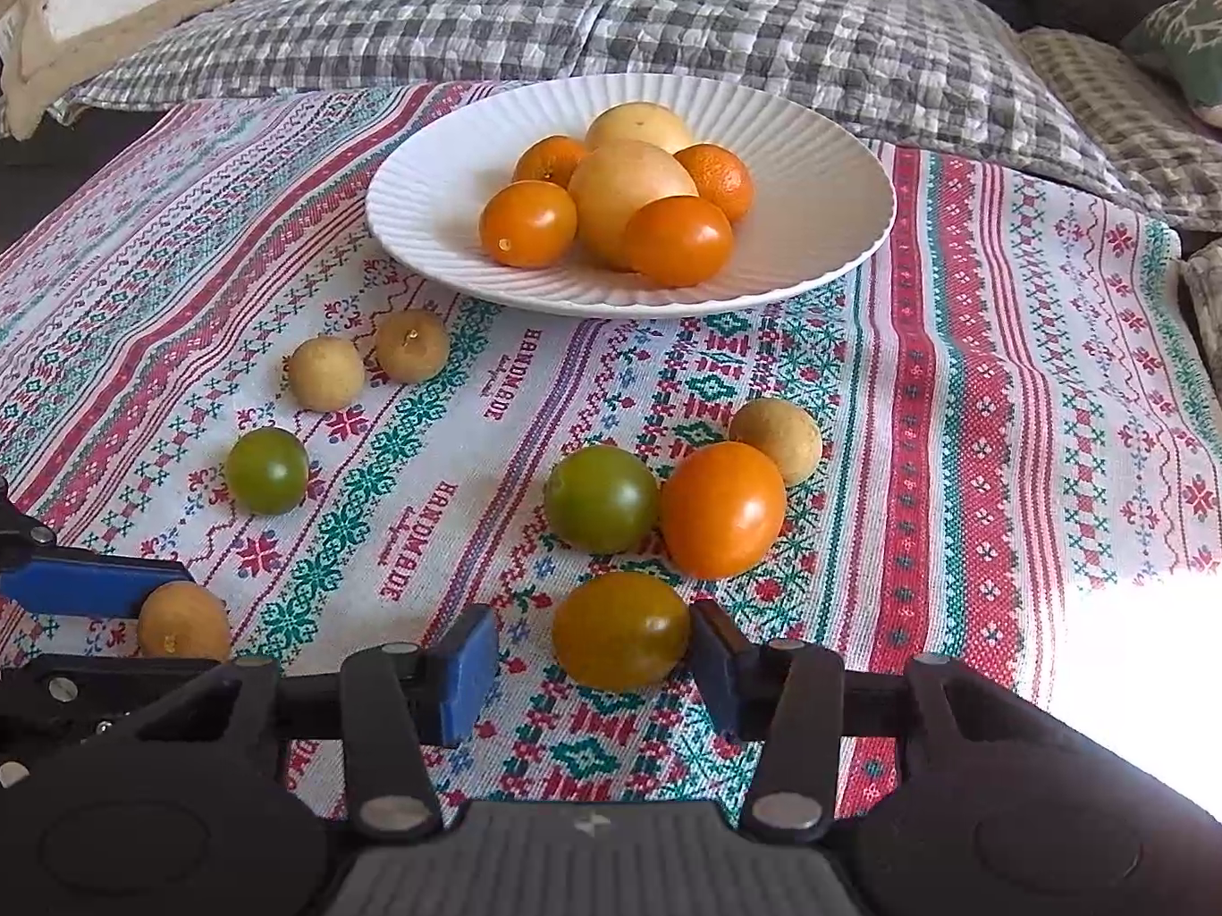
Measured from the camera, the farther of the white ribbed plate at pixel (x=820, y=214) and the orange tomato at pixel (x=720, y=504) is the white ribbed plate.
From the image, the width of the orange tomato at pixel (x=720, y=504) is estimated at 1.3 inches.
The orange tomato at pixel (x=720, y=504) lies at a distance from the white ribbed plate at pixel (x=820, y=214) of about 5.8 inches.
